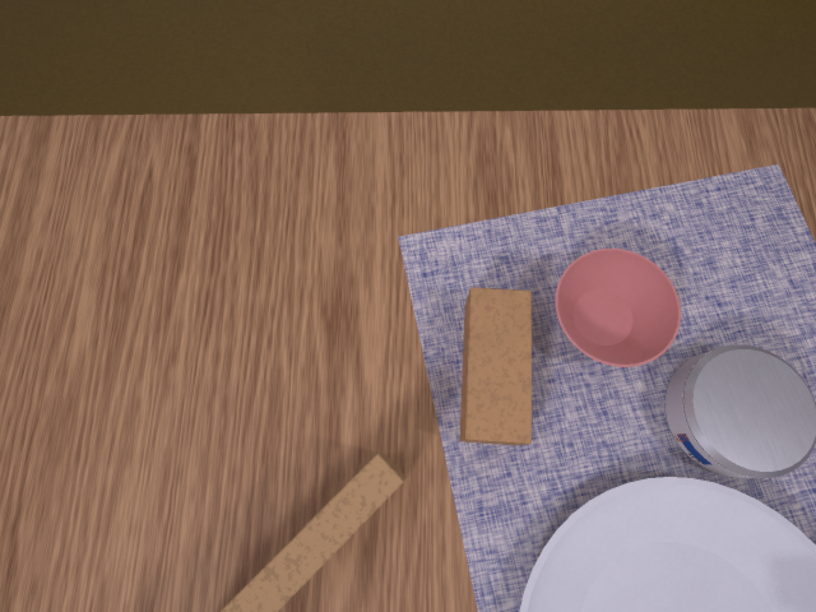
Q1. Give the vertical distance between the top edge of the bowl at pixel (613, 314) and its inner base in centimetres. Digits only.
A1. 3

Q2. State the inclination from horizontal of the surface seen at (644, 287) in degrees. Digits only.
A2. 55

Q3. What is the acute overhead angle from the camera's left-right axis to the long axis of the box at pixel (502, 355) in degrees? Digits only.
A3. 86

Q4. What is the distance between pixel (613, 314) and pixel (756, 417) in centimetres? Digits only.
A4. 11

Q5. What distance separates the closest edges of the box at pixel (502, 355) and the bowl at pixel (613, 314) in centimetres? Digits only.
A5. 2

